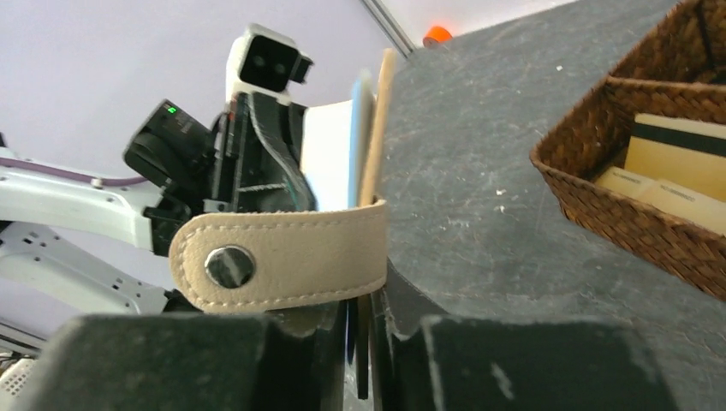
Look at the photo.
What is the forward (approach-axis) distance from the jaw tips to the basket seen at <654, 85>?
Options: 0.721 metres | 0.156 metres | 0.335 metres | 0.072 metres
0.156 metres
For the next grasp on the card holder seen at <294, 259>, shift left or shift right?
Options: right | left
left
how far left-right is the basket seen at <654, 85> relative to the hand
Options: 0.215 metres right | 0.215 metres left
0.215 metres right
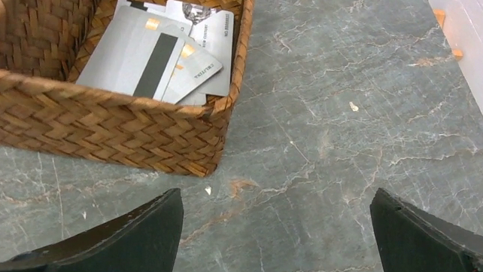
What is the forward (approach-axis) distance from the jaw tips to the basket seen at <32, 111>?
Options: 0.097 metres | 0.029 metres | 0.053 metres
0.029 metres
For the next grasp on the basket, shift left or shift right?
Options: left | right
left
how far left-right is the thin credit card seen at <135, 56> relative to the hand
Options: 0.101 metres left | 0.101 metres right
0.101 metres left
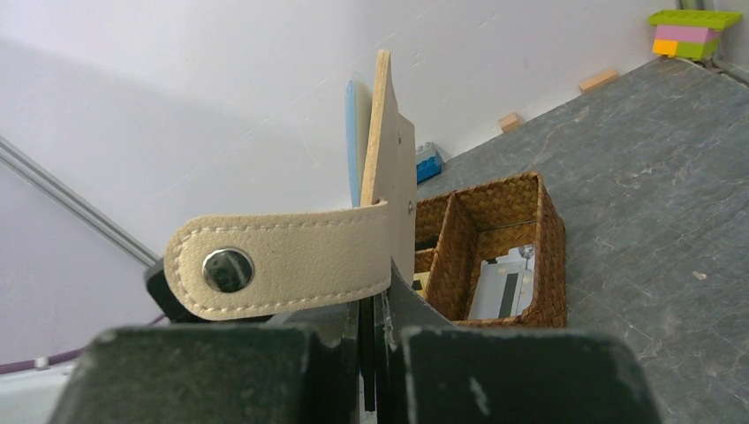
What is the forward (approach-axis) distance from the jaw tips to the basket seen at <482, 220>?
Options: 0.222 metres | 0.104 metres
0.222 metres
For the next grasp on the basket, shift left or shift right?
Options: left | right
right
